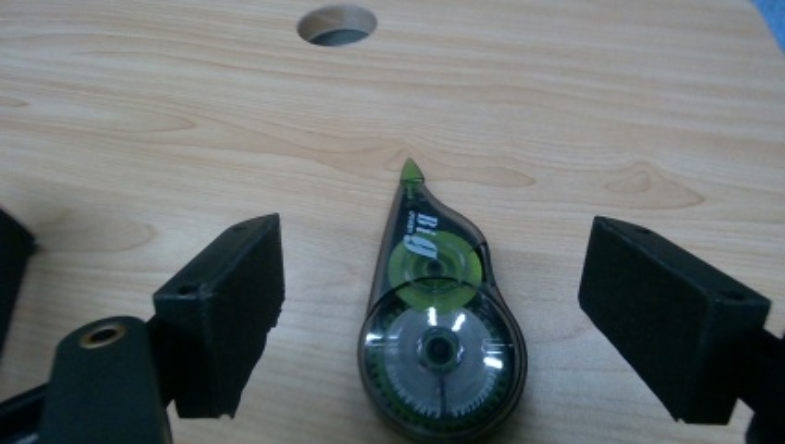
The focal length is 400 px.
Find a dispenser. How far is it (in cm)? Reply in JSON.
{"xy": [439, 348], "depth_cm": 11.7}
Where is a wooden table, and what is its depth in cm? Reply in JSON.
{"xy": [186, 111], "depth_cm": 20.5}
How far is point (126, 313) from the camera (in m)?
0.142
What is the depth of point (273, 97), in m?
0.210
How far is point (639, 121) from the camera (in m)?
0.190
